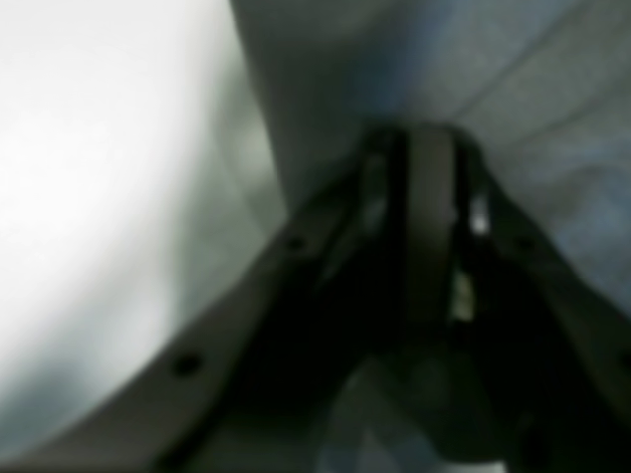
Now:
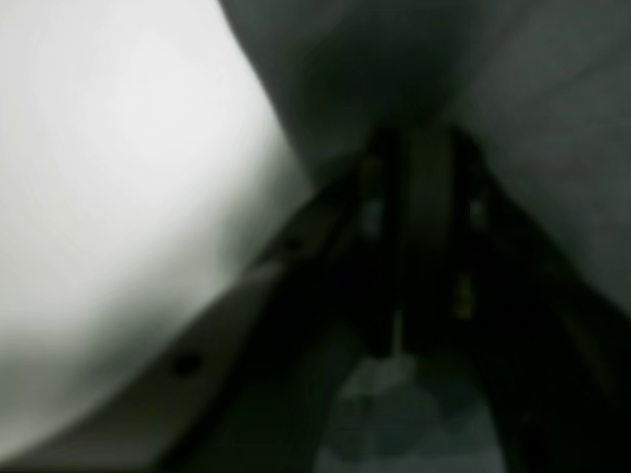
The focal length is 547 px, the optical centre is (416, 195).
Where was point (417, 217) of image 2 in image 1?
moved
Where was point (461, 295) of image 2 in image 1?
moved
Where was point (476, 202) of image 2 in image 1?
on the gripper
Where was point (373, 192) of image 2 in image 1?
on the gripper
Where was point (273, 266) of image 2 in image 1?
on the gripper
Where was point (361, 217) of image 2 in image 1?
on the gripper
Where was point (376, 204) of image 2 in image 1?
on the gripper
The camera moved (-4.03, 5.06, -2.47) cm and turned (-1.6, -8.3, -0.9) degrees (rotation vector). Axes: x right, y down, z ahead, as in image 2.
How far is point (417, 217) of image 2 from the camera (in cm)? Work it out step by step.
In image 1: it moved, so can't triangulate
Depth ≈ 9.8 cm
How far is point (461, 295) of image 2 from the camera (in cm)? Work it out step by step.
In image 1: it moved, so can't triangulate
Depth ≈ 10.1 cm
